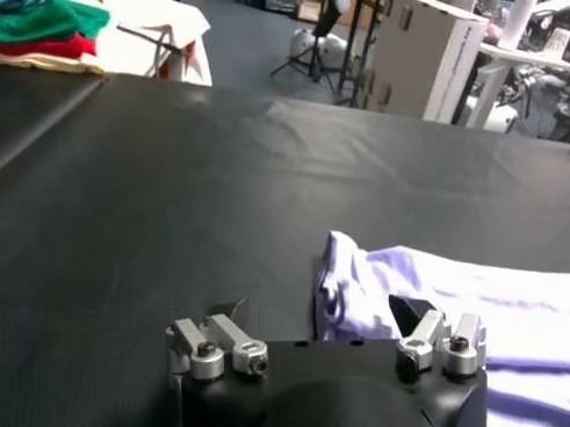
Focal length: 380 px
Input: Please report the distance between the lens and the shirt seen at (x=491, y=313). Measure in mm. Answer in JSON.
Output: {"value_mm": 261}
Input: If you measured straight from the shirt seen at (x=491, y=313) to point (x=437, y=115) with a ruler, what would you get in mm? Answer in JSON.
Output: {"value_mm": 1177}
Input: Which is nearer in depth, point (x=437, y=115) or point (x=170, y=31)? Answer in JSON.
Output: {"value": "point (x=170, y=31)"}
Input: What distance is point (x=266, y=139) from the camera at in mm? Answer in JSON.
Output: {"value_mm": 432}
Input: Looking at this photo, what's the depth of point (x=24, y=390) in mm? Answer in JSON.
Output: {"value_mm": 186}
Input: Tell me the distance from the viewpoint to point (x=40, y=63). Measure in mm. Answer in JSON.
Output: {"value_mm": 490}
Input: What distance is point (x=1, y=217) from the camera at in mm? Answer in JSON.
Output: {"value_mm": 275}
Input: Distance of point (x=85, y=275) from the lens in mm? Answer in JSON.
Output: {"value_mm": 245}
